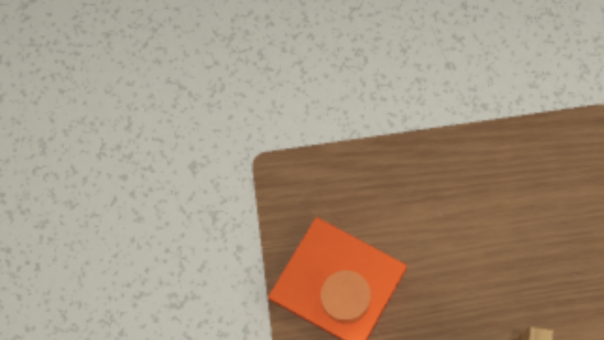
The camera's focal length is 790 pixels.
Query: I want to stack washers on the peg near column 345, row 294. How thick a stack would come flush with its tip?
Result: Approximately 2 cm
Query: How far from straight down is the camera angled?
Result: Approximately 21°
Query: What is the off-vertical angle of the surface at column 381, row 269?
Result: Approximately 90°
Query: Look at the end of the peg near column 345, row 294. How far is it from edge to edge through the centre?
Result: Approximately 3 cm
